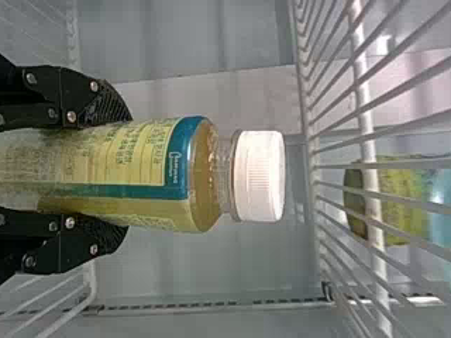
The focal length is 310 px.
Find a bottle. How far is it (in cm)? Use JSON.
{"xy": [150, 173], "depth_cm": 12.6}
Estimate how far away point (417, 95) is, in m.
0.35
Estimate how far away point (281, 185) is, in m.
0.13
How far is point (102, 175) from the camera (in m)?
0.13
